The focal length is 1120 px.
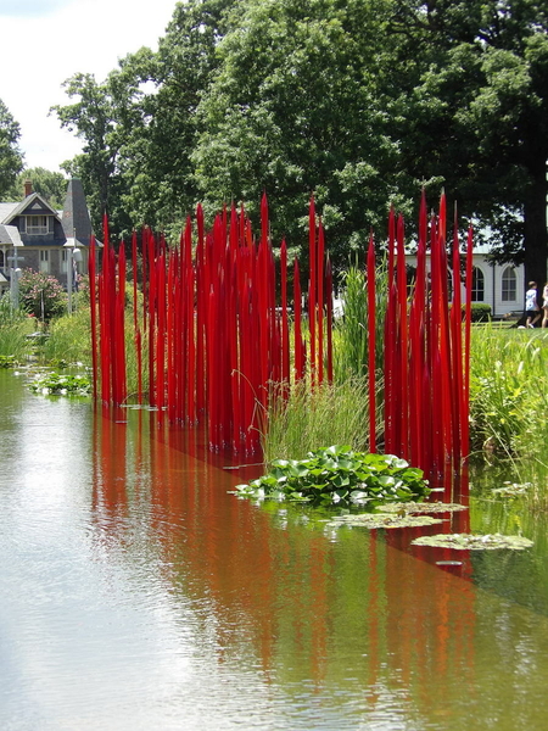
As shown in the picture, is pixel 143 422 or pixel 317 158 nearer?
pixel 143 422

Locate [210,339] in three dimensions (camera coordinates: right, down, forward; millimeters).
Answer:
(-525, -215, 9195)

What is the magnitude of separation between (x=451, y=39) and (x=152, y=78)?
34.2 ft

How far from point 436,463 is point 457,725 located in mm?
4222

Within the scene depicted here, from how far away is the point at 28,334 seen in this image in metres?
26.3

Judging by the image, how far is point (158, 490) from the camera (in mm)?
7312

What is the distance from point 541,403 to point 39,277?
3502 cm

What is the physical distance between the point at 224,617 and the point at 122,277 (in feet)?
26.7

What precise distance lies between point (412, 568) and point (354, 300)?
434 cm

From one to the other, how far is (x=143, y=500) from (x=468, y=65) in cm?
2227

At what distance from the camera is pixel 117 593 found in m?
4.79

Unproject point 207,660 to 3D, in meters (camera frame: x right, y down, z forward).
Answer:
(-0.23, 1.04, 3.93)

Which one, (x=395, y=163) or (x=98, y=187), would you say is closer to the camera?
(x=395, y=163)

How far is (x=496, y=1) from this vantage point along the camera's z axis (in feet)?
88.8

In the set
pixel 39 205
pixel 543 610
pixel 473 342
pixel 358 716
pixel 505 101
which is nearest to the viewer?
pixel 358 716

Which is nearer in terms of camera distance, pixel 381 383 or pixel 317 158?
pixel 381 383

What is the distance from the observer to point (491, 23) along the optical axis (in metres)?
27.3

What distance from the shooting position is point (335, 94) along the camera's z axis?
27.4 meters

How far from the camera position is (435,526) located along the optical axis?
6.09m

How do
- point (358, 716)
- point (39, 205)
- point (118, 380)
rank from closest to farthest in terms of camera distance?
point (358, 716) < point (118, 380) < point (39, 205)

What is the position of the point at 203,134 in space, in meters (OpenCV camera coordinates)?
(-1.88, -6.20, 30.05)

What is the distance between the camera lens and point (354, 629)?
4.29 metres

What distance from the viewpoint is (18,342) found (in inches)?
847
